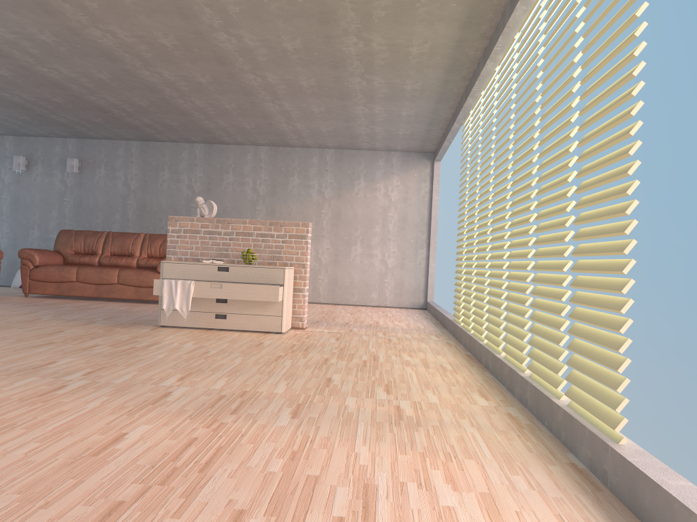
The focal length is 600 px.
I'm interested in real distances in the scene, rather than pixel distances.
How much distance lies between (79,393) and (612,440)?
2.30 metres

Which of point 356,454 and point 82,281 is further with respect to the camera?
point 82,281

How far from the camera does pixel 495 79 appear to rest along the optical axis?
4.52 metres

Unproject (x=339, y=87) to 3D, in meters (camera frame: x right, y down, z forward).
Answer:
(-0.09, -1.78, 6.17)

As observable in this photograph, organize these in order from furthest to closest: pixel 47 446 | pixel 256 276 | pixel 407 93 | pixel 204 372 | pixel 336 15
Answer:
pixel 407 93 > pixel 256 276 > pixel 336 15 > pixel 204 372 > pixel 47 446

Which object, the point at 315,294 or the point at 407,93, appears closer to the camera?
the point at 407,93

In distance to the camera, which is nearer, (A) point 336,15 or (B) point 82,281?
(A) point 336,15

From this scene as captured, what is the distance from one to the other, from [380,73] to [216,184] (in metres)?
4.73

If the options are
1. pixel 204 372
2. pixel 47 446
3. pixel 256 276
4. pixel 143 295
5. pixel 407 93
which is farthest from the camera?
pixel 143 295

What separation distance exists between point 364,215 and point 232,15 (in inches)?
209

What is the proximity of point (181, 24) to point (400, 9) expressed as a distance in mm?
1730

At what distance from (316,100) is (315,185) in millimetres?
2910

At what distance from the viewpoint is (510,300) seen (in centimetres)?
359

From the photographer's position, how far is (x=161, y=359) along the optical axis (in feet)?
12.7

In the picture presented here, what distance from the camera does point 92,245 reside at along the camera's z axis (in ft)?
28.6

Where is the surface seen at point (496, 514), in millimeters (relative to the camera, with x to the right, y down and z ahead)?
(413, 709, 1683)

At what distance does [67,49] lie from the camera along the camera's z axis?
5420 millimetres

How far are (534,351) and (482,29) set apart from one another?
2616 mm

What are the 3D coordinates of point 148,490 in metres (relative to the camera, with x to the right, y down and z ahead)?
(-0.57, 0.66, 1.73)

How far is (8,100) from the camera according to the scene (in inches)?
293

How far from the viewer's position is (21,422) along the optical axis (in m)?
2.34

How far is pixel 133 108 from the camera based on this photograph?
7.53 meters

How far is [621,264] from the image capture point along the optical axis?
6.58ft
